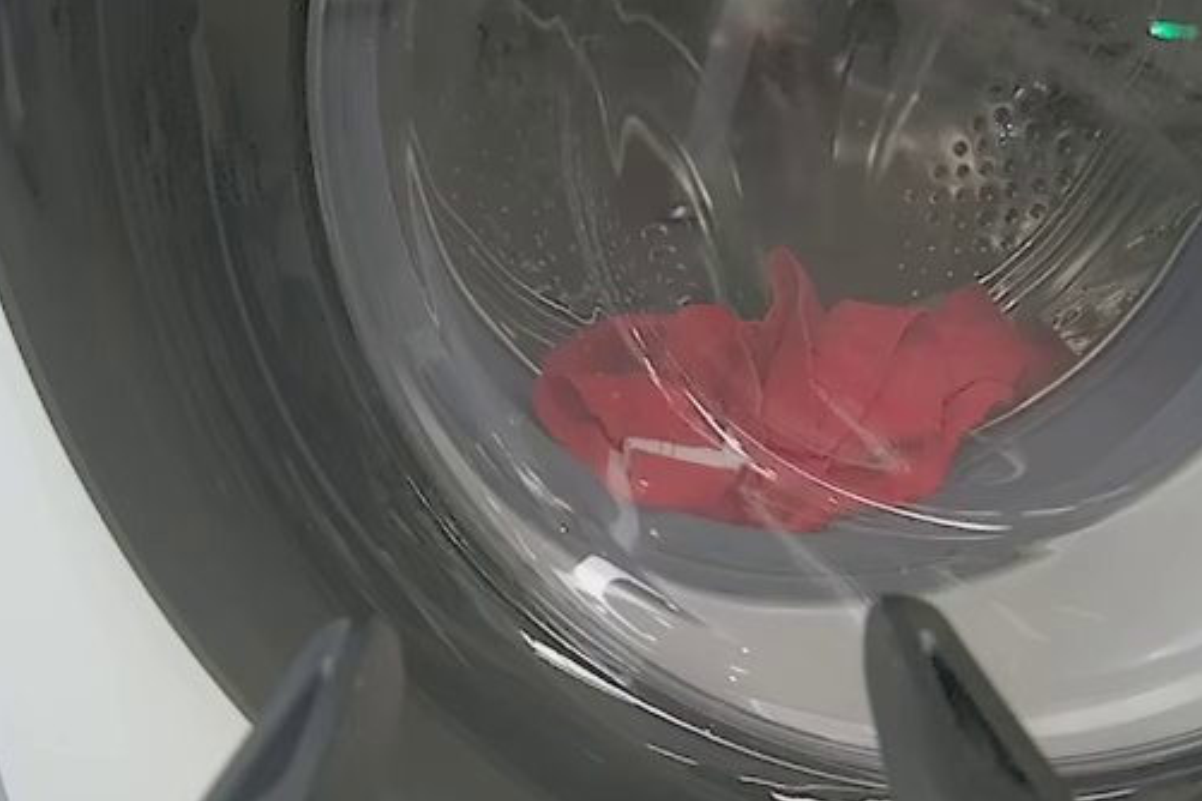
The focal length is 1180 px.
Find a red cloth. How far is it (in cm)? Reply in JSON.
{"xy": [778, 423], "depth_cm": 39.6}
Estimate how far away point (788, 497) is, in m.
0.40
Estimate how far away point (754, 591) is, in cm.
39.8
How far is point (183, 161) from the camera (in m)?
0.30
